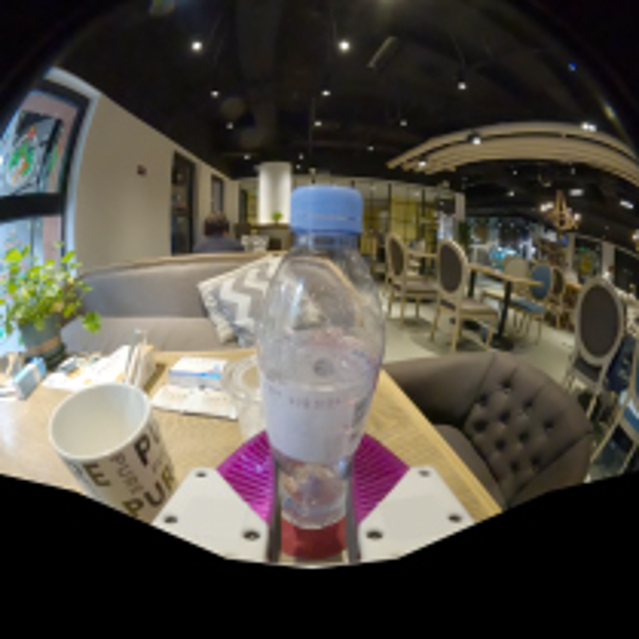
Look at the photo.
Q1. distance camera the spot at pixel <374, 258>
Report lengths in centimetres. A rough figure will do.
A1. approximately 628 centimetres

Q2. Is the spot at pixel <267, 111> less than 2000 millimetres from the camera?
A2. no

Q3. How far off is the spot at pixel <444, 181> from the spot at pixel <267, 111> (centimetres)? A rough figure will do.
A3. approximately 437 centimetres

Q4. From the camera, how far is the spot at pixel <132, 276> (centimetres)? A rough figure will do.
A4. approximately 123 centimetres

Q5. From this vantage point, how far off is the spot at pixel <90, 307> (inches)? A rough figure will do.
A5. approximately 47 inches

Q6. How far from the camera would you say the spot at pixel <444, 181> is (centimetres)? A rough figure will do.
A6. approximately 529 centimetres

